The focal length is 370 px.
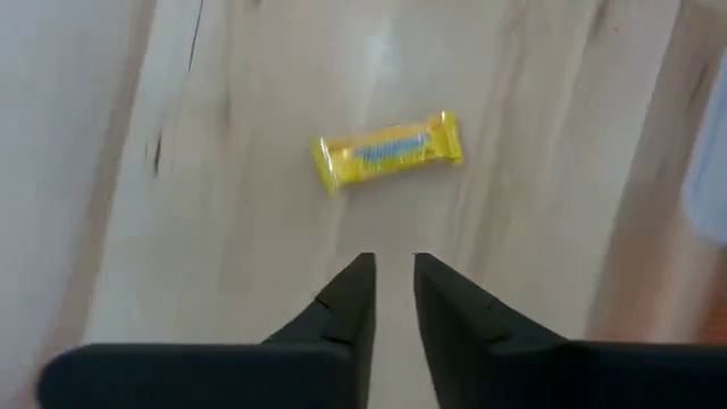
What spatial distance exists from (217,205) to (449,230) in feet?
0.326

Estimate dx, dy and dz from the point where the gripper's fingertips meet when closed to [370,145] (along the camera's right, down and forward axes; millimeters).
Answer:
(-8, -45, 44)

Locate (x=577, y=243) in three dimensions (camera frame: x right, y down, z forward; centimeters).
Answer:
(10.4, 1.8, 17.9)

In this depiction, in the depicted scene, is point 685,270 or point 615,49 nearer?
point 615,49

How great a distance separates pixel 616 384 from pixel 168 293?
153 millimetres

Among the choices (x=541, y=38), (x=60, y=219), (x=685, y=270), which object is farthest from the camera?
(x=685, y=270)

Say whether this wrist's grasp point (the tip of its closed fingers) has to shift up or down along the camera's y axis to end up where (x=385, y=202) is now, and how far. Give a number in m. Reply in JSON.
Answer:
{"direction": "up", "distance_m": 0.021}

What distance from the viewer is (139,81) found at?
13.6 centimetres

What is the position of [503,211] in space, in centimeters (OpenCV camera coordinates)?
(6.4, 0.2, 17.0)

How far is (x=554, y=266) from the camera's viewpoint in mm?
178

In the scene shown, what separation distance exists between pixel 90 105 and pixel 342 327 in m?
0.134

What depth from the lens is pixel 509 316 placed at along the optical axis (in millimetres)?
67

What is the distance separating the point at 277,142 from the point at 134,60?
5.9cm

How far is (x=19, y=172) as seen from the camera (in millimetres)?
132

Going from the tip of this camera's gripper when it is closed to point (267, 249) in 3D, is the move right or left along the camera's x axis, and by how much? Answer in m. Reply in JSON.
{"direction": "left", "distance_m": 0.051}

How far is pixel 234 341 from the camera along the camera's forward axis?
15.4 centimetres

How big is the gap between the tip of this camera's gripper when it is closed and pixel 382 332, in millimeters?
67

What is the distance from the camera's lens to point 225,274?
0.492 ft

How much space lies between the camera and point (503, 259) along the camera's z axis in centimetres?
17.3

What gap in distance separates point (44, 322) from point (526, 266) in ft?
0.666

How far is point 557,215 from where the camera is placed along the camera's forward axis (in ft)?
0.575

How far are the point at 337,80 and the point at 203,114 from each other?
2.14 inches

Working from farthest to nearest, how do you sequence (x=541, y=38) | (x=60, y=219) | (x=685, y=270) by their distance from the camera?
(x=685, y=270), (x=541, y=38), (x=60, y=219)

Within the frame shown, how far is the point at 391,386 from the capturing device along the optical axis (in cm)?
16.9

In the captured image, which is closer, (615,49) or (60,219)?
(60,219)

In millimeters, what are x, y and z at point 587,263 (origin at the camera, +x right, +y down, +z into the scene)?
(110, 27, 182)

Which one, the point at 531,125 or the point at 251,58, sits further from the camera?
the point at 531,125
